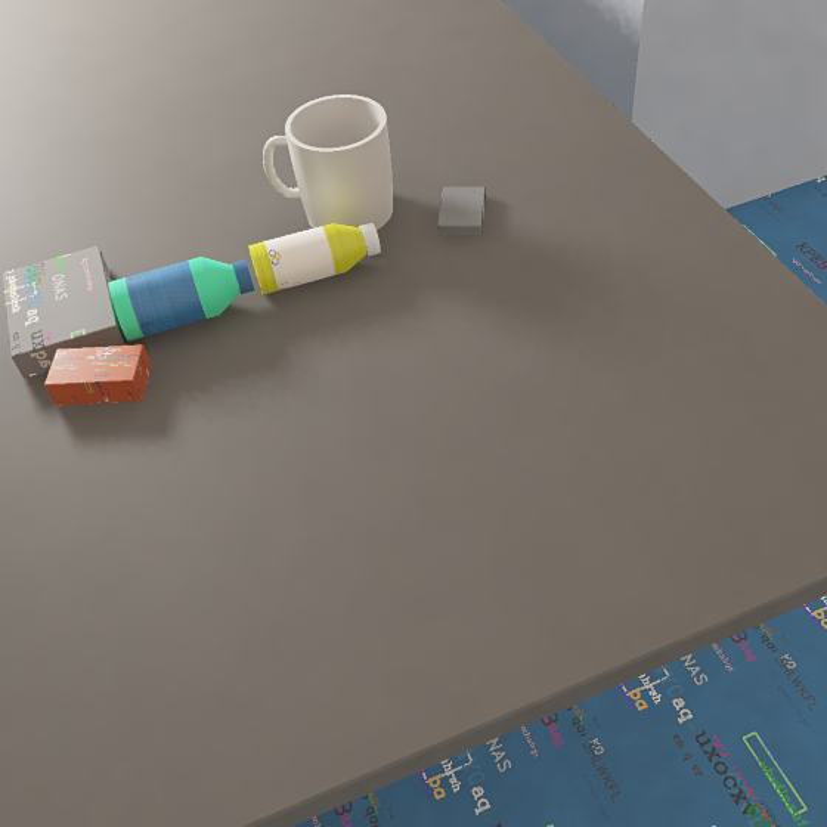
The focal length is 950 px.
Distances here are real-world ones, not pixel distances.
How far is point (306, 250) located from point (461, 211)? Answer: 17.0 cm
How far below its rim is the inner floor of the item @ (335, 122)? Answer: 10.1 cm
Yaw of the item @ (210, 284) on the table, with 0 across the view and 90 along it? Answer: 19°
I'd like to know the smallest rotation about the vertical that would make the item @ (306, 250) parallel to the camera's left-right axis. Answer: 18°
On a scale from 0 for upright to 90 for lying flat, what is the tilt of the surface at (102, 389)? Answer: 2°
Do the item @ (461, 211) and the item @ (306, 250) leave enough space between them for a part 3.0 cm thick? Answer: Yes
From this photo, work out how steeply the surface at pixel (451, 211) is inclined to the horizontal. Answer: 0°
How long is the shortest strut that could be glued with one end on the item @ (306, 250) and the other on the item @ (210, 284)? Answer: 0.7 cm
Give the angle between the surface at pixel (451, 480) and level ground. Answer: 0°
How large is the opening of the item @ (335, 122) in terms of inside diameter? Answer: 8.8 cm
